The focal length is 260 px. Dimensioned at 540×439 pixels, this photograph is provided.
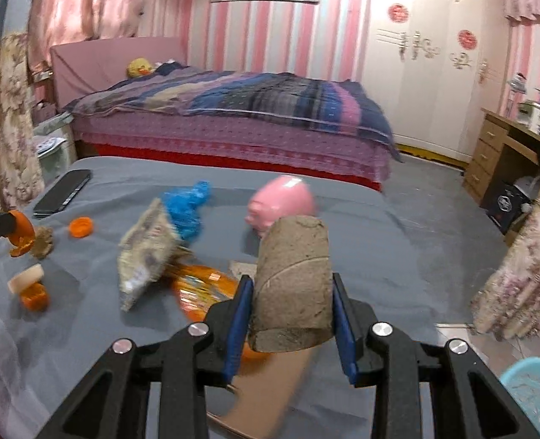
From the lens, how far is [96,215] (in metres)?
0.364

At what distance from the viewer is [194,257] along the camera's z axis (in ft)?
1.040

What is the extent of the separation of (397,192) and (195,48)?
296.0cm

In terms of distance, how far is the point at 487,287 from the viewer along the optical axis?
0.653m

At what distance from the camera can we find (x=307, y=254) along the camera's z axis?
4.41 inches

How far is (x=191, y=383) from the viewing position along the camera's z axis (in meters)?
0.055

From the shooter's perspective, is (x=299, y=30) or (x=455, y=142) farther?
(x=299, y=30)

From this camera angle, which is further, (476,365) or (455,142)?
(455,142)

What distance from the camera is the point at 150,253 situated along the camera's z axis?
0.844 ft

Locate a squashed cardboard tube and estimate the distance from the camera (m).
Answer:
(294, 278), 0.105 m

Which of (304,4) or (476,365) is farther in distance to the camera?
(304,4)

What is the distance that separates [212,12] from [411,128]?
8.947 ft

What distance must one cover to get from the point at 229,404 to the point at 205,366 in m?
0.157

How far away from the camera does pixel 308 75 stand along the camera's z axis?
2691 mm

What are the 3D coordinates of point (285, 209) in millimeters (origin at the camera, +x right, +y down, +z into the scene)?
(19, -12, 326)

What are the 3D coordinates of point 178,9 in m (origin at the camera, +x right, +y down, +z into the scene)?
(-1.265, -2.720, 2.427)

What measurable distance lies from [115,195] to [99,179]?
104mm

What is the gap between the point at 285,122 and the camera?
1.135 meters
